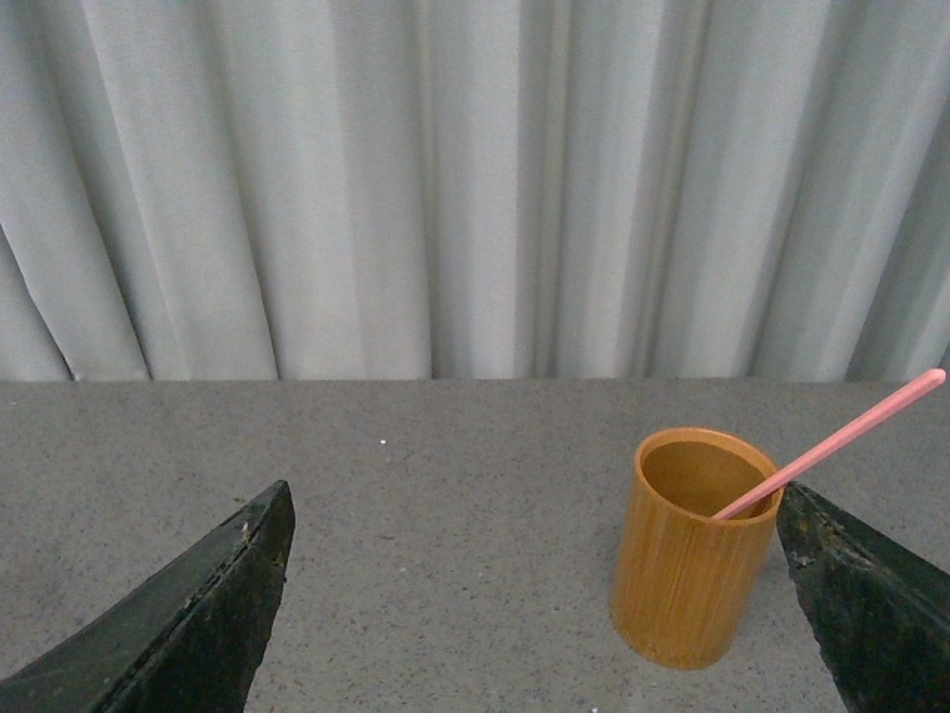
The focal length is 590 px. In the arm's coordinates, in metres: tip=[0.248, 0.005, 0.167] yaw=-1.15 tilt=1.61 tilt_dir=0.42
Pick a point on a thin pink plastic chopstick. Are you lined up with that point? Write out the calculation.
Thin pink plastic chopstick: pixel (895, 401)
Spot straight below the gripper: below the image
Gap right in the image ≈ 0.189 m
Gap up in the image ≈ 0.161 m
Image right, in the arm's axes = (cos(yaw), sin(yaw)) = (cos(-1.15), sin(-1.15)) = (0.408, -0.913)
Image up, in the arm's axes = (-sin(yaw), cos(yaw)) = (0.913, 0.408)
Move = gap right × image right + gap up × image up = 0.189 × (0.408, -0.913) + 0.161 × (0.913, 0.408) = (0.224, -0.107) m
New position = tip + move = (0.248, 0.005) + (0.224, -0.107) = (0.472, -0.102) m
Distance to move = √(0.224² + (-0.107)²) = 0.248 m
Lined up (within 0.02 m)? 0.248 ≥ 0.02, so no
